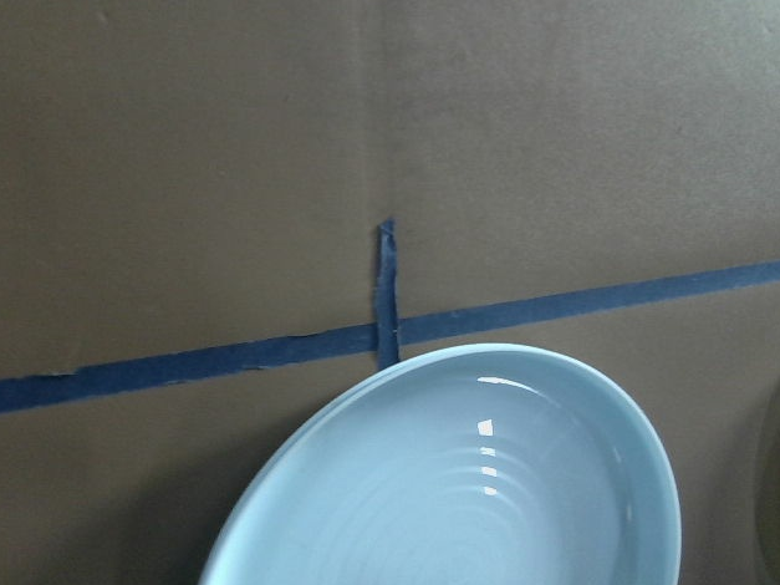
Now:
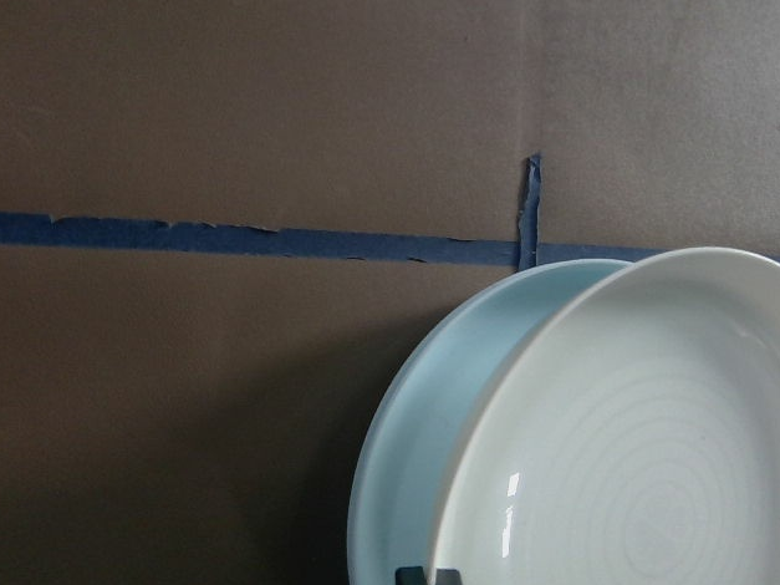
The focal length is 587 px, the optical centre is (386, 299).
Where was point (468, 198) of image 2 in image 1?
[309, 287]
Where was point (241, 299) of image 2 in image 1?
[43, 457]
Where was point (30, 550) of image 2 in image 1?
out of view
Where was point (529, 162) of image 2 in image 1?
[380, 231]
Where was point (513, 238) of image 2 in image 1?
[368, 320]
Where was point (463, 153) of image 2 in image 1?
[296, 236]
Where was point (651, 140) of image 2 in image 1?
[527, 176]
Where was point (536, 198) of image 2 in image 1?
[392, 270]
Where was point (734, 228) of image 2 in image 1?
[629, 257]
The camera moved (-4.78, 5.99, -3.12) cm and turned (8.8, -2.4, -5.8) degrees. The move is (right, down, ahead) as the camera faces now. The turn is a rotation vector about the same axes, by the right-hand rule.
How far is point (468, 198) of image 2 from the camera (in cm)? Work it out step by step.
In image 1: (309, 287)
Lens distortion: small
Without the rotation = (309, 287) rotated by (-8.8, 2.4, 5.8) degrees = (330, 371)
Parallax in y = 371 - 198 = 173 px
Pixels from centre = 371 - 299 = 72 px
Depth = (focal length × move down - pixels from centre × move ahead) / parallax = (587 × 5.99 - 72 × (-3.12)) / 173 = (3516.13 - (-224.64)) / 173 = 3740.77 / 173 = 21.6 cm
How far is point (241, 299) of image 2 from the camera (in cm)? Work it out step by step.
In image 1: (43, 457)
Lens distortion: small
Without the rotation = (43, 457) rotated by (-8.8, 2.4, 5.8) degrees = (40, 517)
Parallax in y = 517 - 299 = 218 px
Pixels from centre = 517 - 299 = 218 px
Depth = (focal length × move down - pixels from centre × move ahead) / parallax = (587 × 5.99 - 218 × (-3.12)) / 218 = (3516.13 - (-680.16)) / 218 = 4196.29 / 218 = 19.2 cm
